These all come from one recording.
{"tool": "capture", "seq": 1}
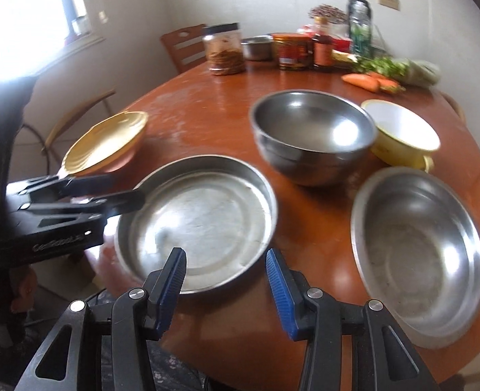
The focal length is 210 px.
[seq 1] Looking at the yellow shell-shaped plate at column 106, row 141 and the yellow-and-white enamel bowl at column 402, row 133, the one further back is the yellow shell-shaped plate.
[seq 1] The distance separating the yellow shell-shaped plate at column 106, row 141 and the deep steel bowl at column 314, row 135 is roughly 30.7 cm.
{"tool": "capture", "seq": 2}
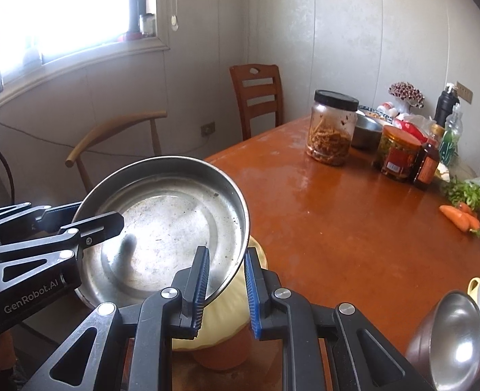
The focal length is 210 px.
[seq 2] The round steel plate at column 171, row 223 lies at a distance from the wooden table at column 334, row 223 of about 21.5 cm.
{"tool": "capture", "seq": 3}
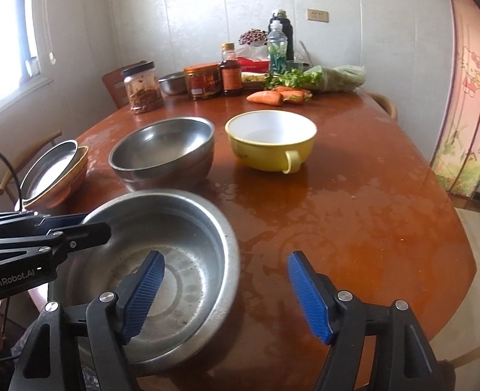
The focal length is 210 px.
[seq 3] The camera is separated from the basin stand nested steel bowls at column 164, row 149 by 23.8 cm.
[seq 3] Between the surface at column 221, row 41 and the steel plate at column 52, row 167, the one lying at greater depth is the surface at column 221, row 41.
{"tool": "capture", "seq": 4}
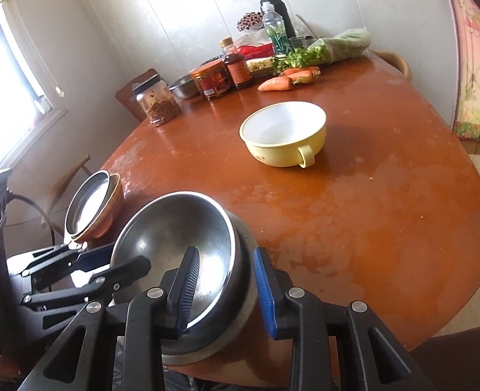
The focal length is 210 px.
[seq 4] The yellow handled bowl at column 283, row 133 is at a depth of 29.2 cm.
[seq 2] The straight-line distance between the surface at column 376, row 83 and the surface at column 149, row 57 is 114.4 cm.
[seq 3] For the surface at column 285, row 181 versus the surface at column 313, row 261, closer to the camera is the surface at column 313, row 261.
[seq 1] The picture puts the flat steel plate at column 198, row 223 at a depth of 17.7 cm.
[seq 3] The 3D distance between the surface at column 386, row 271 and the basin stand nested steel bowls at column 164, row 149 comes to 26.7 cm.
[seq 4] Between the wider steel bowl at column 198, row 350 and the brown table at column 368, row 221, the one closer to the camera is the wider steel bowl.
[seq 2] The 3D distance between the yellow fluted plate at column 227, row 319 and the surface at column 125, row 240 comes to 10.0 cm.
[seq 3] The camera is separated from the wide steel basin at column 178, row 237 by 17.0 cm.
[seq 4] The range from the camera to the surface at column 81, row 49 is 84.0 cm.
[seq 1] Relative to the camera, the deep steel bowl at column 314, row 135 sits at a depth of 19.8 cm.
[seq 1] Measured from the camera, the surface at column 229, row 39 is 39.7 cm away.
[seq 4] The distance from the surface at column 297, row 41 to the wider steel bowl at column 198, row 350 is 81.6 cm.
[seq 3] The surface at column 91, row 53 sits 88.9 cm from the camera.
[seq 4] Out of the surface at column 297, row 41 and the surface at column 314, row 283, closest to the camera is the surface at column 314, row 283.
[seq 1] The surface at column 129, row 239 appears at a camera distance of 16.5 cm.
